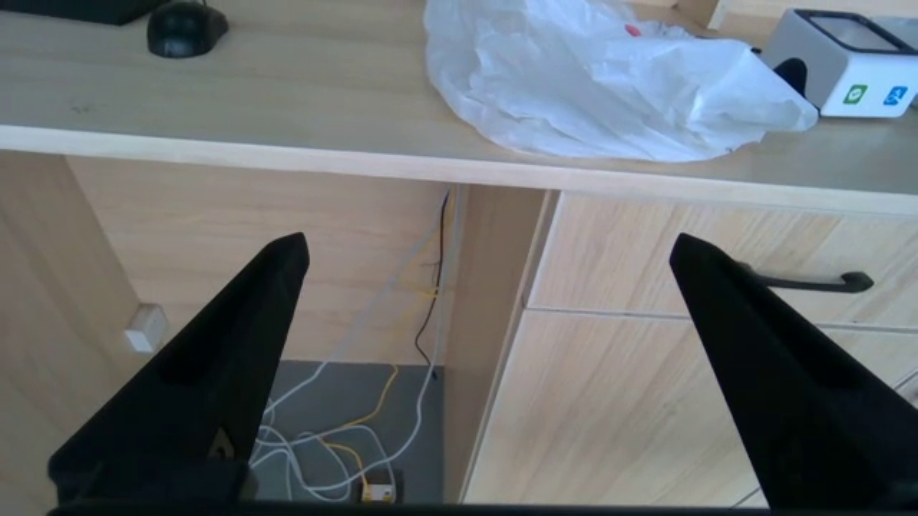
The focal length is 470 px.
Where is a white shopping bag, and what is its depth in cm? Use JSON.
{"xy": [603, 79], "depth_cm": 26.2}
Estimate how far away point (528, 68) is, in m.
0.296
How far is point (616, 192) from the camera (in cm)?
32.0
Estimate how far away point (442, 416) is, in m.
1.142
